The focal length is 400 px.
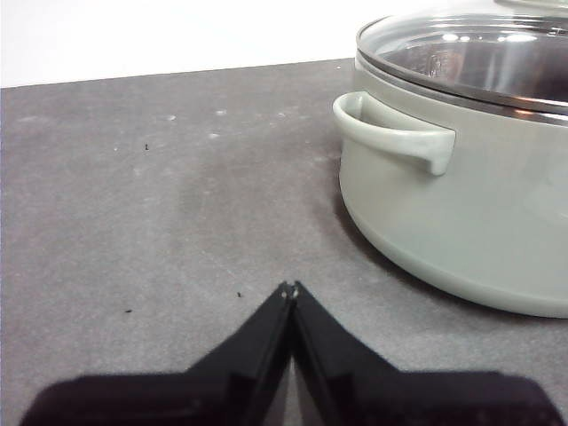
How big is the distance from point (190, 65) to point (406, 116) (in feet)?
1.861

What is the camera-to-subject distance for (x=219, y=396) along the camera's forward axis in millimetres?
53

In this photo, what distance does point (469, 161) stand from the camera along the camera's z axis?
201mm

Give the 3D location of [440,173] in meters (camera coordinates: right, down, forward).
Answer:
(0.079, -0.021, 0.212)

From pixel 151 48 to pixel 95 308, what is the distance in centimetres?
52.1

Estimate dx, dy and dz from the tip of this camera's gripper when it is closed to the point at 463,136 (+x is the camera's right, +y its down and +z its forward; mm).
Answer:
(84, -65, 65)

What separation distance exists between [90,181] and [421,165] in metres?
0.322

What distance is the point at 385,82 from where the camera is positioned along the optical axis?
0.227 m

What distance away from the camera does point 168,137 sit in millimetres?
480

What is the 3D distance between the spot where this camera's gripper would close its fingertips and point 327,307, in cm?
14.1

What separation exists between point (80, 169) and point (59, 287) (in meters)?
0.174

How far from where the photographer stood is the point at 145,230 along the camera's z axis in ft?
1.095

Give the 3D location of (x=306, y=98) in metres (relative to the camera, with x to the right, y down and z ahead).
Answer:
(0.023, -0.167, 0.582)

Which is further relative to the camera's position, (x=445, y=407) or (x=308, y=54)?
(x=308, y=54)

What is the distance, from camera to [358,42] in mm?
271

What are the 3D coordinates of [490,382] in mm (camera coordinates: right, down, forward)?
(27, 23, 55)

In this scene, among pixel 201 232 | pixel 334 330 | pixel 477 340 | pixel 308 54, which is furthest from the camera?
pixel 308 54

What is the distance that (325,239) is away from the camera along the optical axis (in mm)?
324

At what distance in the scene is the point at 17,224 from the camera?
339 mm

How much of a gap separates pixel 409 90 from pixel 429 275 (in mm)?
114

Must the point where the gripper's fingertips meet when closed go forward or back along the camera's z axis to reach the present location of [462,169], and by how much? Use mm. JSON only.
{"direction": "forward", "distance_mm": 72}

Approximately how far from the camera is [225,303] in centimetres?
27.0

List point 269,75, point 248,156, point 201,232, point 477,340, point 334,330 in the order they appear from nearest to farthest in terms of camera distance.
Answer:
point 334,330 → point 477,340 → point 201,232 → point 248,156 → point 269,75

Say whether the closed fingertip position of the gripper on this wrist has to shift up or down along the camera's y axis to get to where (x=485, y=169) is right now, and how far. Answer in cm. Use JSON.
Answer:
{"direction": "up", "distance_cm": 4.8}

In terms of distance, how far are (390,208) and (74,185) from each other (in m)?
0.307

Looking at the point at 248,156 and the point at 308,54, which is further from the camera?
the point at 308,54

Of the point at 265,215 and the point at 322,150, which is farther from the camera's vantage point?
the point at 322,150
